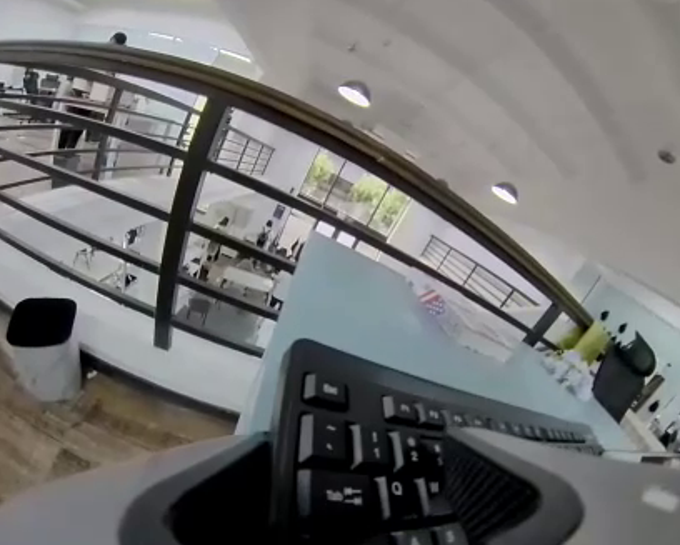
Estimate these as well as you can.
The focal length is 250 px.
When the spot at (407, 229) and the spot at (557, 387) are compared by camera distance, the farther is the spot at (407, 229).
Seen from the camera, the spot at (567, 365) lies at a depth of 20 inches.
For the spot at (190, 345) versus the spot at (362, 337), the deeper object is the spot at (190, 345).
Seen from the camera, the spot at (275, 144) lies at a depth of 249 inches.
